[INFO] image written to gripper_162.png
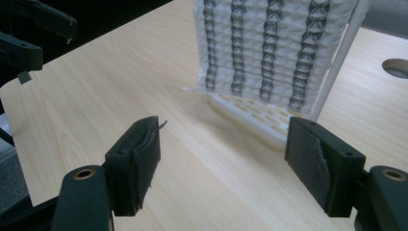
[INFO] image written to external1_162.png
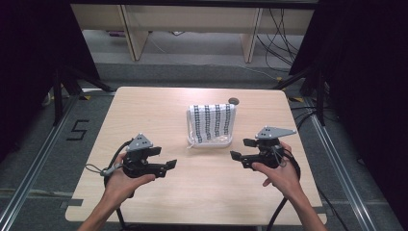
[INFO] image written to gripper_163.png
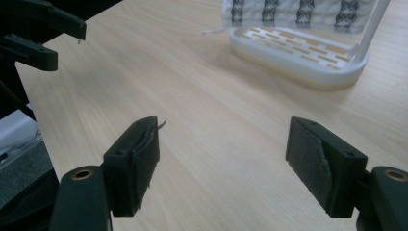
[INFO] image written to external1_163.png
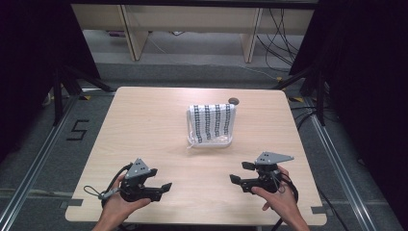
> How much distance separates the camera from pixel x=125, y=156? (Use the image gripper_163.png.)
Looks like 6.5 cm.
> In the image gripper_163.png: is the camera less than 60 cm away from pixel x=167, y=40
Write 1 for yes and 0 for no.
1
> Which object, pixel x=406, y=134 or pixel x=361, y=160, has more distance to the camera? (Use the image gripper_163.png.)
Pixel x=406, y=134 is the farther one.
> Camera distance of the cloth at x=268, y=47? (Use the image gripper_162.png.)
About 19.3 cm from the camera.
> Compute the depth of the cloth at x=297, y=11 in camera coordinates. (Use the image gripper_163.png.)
Its depth is about 19.6 cm.
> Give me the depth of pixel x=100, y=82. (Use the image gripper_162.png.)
40.0 cm.
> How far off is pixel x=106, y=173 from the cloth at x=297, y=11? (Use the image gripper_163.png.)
Best guess: 21.3 cm.
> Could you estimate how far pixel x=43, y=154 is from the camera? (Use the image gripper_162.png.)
The depth is 30.7 cm.
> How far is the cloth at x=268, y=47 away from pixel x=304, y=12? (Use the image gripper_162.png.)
They're about 4.4 cm apart.
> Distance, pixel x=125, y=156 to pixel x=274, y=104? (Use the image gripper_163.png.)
It's about 19.2 cm.
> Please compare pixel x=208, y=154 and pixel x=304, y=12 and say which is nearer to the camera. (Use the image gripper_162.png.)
It's pixel x=304, y=12.
